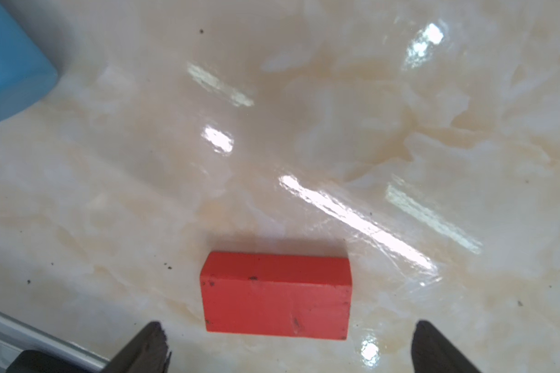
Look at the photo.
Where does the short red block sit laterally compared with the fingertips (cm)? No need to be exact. Left: 1 cm.
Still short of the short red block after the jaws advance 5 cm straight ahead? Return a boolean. False
